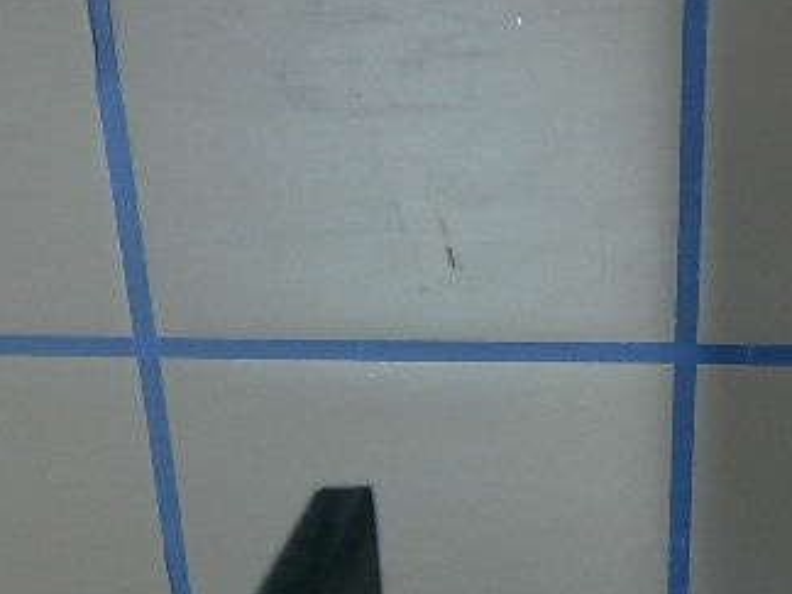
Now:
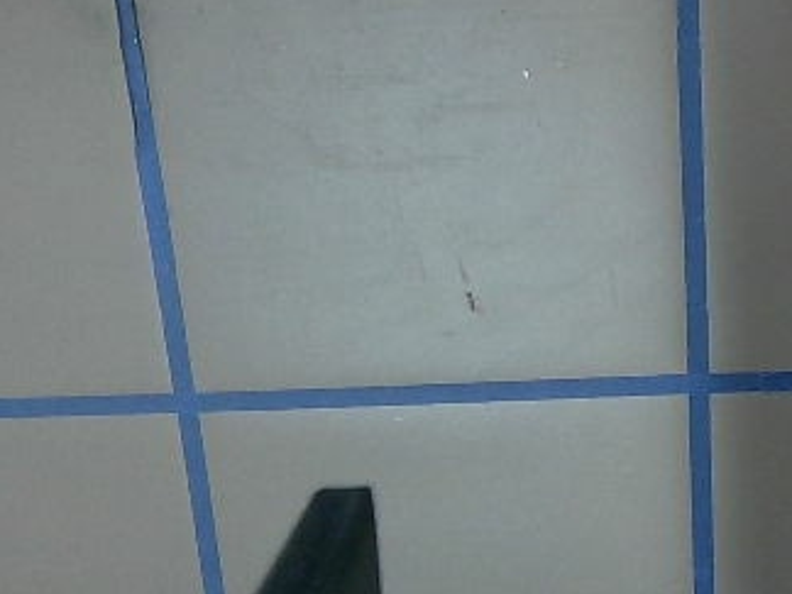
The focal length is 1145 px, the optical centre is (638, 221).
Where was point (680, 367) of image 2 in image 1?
[667, 336]
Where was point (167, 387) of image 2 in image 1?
[127, 331]
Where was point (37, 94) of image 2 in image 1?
out of view
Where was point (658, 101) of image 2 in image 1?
[660, 57]
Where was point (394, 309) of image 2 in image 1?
[369, 261]
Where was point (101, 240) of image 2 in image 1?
[58, 174]
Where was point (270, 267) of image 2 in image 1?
[238, 211]
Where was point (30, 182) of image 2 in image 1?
out of view
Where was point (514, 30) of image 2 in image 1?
out of view
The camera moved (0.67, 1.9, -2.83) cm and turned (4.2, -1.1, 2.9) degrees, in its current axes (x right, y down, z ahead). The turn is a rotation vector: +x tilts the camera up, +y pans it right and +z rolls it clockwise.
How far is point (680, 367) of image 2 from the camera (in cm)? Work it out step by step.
In image 1: (667, 336)
Lens distortion: small
Corrected for the turn = (667, 336) rotated by (-4.2, 1.1, -2.9) degrees = (697, 419)
Disparity in y = 419 - 367 = 52 px
Pixels from centre = 419 - 221 = 198 px
Depth = (focal length * move down - pixels from centre * move ahead) / disparity = (1145 * 1.9 - 198 * (-2.83)) / 52 = (2175.5 - (-560.34)) / 52 = 2735.84 / 52 = 52.6 cm
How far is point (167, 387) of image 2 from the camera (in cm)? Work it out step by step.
In image 1: (127, 331)
Lens distortion: small
Corrected for the turn = (127, 331) rotated by (-4.2, 1.1, -2.9) degrees = (156, 440)
Disparity in y = 440 - 387 = 53 px
Pixels from centre = 440 - 221 = 219 px
Depth = (focal length * move down - pixels from centre * move ahead) / disparity = (1145 * 1.9 - 219 * (-2.83)) / 53 = (2175.5 - (-619.77)) / 53 = 2795.27 / 53 = 52.7 cm
